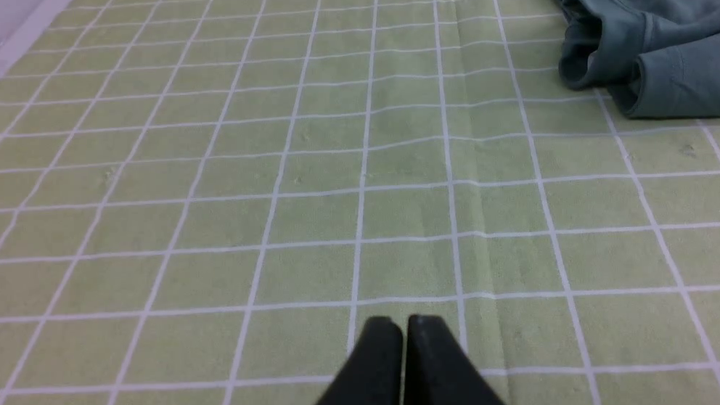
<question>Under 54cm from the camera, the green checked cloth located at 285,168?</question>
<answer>Yes</answer>
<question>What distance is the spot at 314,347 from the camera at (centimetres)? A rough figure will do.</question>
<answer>28cm</answer>
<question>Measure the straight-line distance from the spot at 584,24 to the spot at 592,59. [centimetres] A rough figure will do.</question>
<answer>4cm</answer>
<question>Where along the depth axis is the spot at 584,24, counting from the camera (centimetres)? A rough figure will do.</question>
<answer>41cm</answer>
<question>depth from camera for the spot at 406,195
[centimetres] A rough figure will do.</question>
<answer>35cm</answer>
